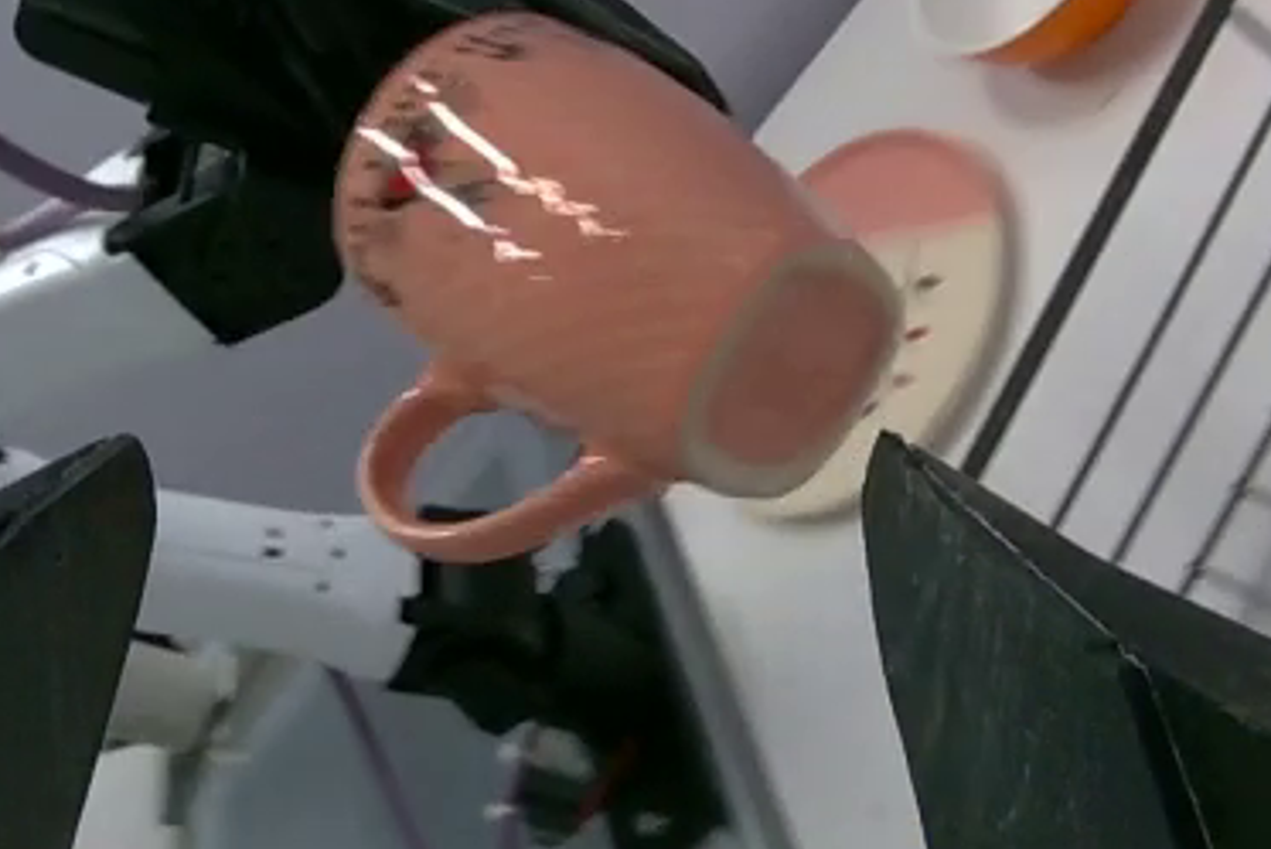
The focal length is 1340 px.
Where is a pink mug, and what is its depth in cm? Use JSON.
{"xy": [611, 271], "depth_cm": 20.4}
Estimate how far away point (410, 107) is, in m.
0.24
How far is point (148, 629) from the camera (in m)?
0.59
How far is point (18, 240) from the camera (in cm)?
46.4
